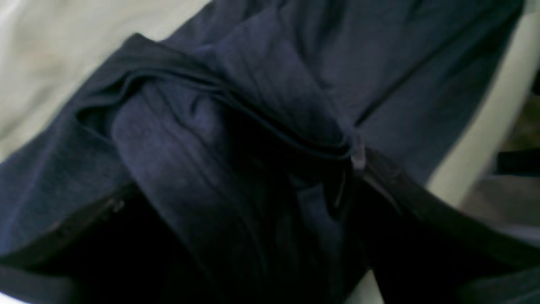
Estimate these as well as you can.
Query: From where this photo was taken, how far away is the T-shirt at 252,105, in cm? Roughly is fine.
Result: about 12 centimetres
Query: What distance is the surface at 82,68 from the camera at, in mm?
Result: about 125 millimetres
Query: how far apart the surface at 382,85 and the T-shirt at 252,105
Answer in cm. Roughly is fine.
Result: about 8 centimetres
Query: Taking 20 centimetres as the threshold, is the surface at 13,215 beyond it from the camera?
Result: no
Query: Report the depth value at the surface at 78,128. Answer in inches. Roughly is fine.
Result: about 4 inches
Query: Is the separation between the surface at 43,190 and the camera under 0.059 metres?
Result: no
